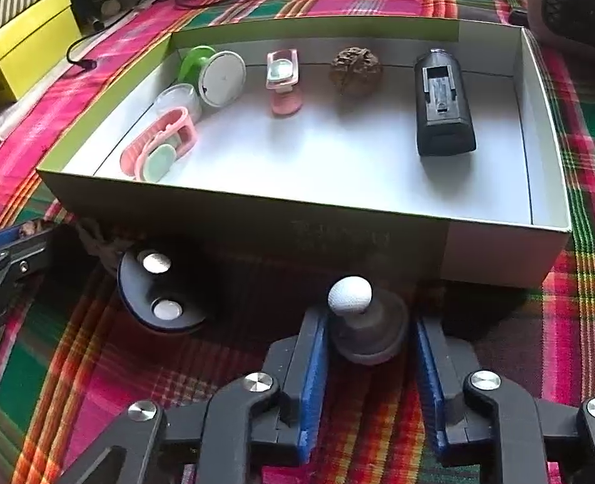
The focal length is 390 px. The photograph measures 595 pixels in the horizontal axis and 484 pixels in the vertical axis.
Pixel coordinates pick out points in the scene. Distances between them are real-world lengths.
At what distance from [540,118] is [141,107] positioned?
239 mm

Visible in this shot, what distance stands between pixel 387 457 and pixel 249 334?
64mm

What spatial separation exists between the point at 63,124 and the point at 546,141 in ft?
1.143

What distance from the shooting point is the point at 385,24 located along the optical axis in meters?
0.194

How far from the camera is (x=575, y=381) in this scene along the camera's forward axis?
3.83 inches

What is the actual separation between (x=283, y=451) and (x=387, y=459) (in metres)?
0.049

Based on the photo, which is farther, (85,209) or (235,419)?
(85,209)

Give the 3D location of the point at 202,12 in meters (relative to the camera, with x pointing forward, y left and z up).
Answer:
(0.370, 0.118, 0.251)

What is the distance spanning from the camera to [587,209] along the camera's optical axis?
131 millimetres

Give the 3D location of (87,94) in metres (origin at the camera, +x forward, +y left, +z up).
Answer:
(0.303, 0.201, 0.128)

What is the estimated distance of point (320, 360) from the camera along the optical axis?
97 millimetres

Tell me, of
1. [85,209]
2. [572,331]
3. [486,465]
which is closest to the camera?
[486,465]

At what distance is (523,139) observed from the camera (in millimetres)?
157

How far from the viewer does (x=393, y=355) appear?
0.397ft

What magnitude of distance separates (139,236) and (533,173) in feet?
0.600

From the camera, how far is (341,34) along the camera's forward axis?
0.208 meters

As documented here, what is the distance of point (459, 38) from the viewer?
0.183 metres

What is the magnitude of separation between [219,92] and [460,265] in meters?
0.170

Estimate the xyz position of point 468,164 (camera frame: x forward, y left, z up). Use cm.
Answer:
(15.7, -7.6, 3.4)

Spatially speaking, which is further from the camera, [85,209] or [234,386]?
[85,209]

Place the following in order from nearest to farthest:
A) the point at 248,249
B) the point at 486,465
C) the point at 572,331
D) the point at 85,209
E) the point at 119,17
the point at 486,465 → the point at 572,331 → the point at 248,249 → the point at 85,209 → the point at 119,17

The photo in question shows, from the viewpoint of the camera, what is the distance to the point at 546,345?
0.108 meters

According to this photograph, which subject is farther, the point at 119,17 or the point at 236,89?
the point at 119,17
